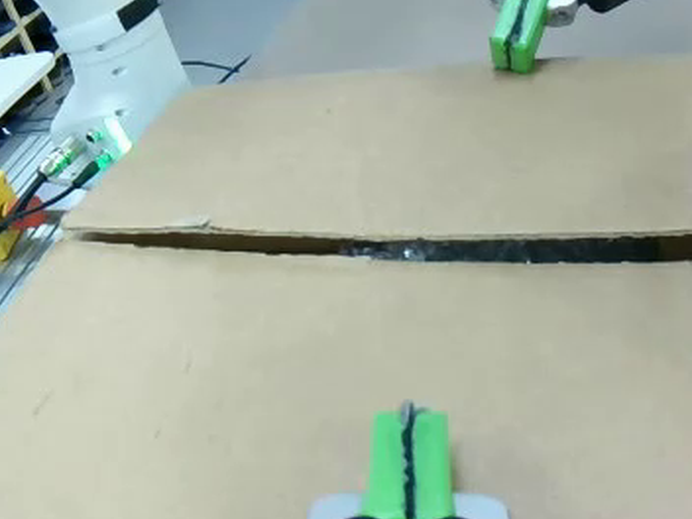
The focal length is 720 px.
Compared with pixel (89,12), is pixel (63,191) farther from the camera? Yes or no?
Answer:
Yes
Determine whether pixel (453,16) is positioned farther from the camera than pixel (44,61). Yes or no?
Answer:
No
depth from camera for pixel (203,40)
Give it in millimeters.
Answer:
2572 mm
What distance is pixel (34,26) from the camera at, in millimeters?
Answer:
2405 mm
I'd like the distance from the camera to pixel (111,20). Give it in millimeters.
Answer:
636 mm
distance pixel (34,26) and pixel (44,61)
Give it in millimeters.
Answer:
1756 mm
how far pixel (203,40) from pixel (63,191)
Give it in millimeters.
Answer:
2013 mm
